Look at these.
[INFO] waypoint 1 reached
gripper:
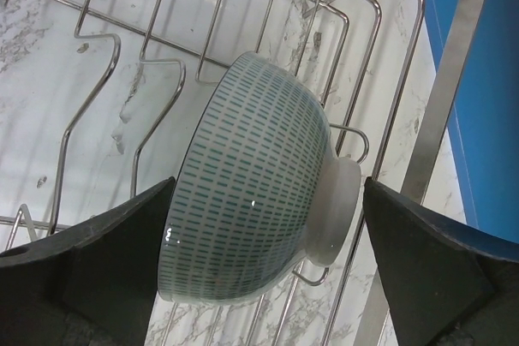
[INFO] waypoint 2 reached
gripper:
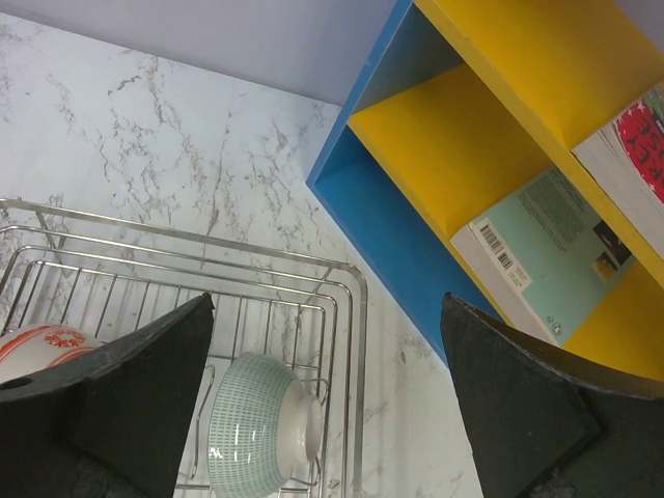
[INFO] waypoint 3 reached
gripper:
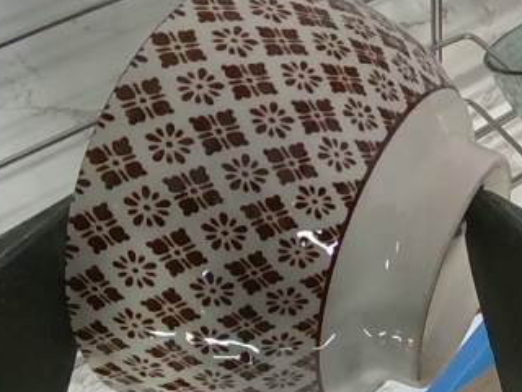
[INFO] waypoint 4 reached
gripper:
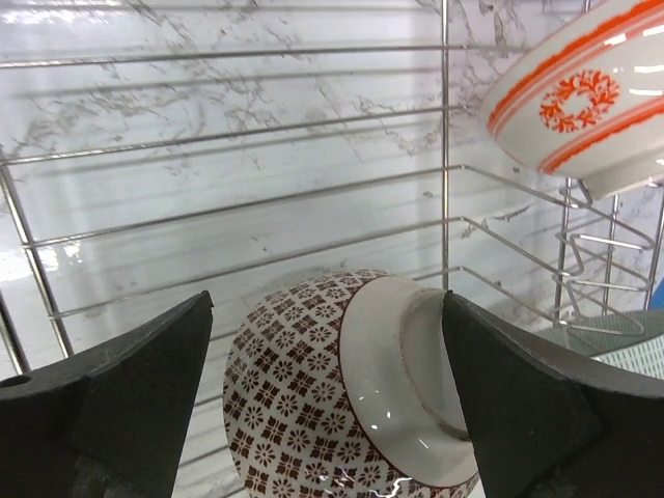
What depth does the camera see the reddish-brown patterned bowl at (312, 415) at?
12.6 cm.
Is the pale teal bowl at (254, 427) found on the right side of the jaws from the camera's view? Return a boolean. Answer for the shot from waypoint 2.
False
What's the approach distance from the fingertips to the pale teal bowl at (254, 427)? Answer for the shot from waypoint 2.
0.7 cm.
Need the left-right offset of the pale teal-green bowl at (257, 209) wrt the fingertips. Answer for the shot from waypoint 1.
Left by 0.3 cm.
